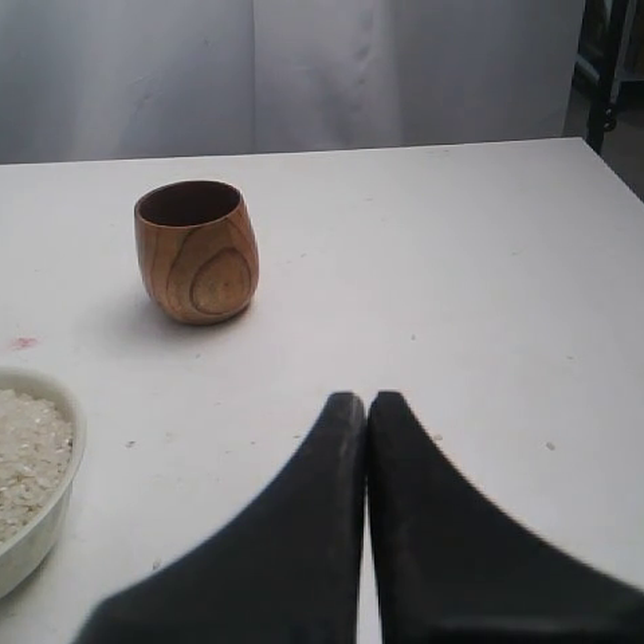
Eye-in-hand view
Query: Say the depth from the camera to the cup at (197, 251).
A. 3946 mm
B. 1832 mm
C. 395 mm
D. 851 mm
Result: C
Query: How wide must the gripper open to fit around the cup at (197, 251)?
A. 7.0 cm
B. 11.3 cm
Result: A
